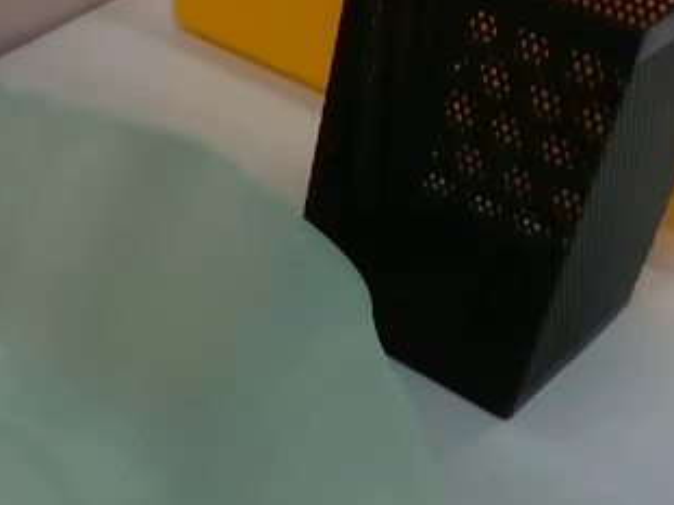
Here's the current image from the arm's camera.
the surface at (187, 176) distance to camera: 12.2 inches.
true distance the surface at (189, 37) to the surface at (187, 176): 7.0 inches.
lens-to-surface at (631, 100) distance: 11.5 inches.
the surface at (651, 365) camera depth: 14.5 inches.
